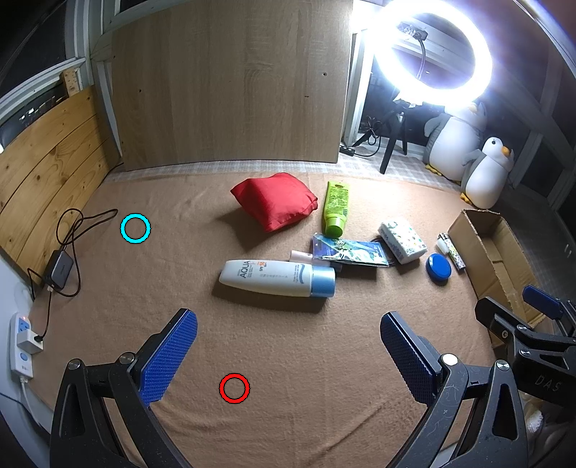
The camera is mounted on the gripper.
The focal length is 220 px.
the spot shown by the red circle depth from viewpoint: 20.5 cm
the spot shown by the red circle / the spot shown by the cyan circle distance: 32.5 cm
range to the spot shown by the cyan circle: 34.1 cm
